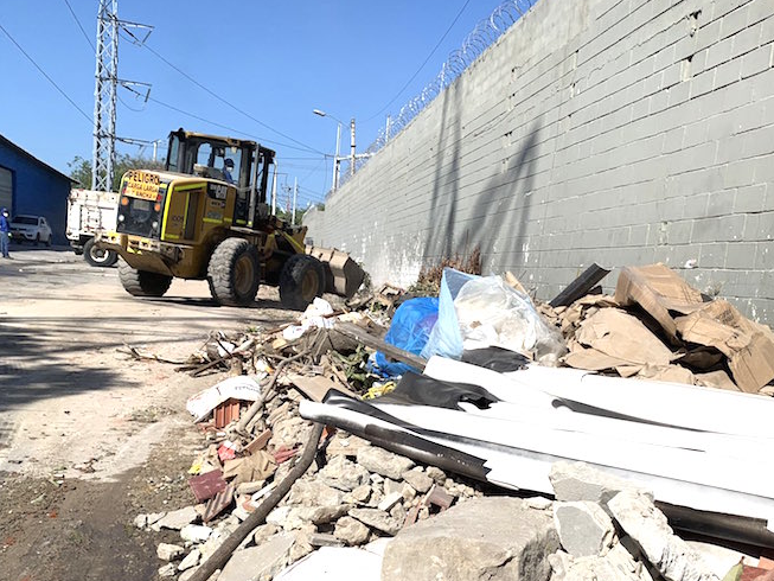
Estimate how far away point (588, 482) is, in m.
3.217
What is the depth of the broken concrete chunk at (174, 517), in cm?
449.2
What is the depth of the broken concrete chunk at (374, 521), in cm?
358.6
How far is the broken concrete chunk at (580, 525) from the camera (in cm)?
301.4
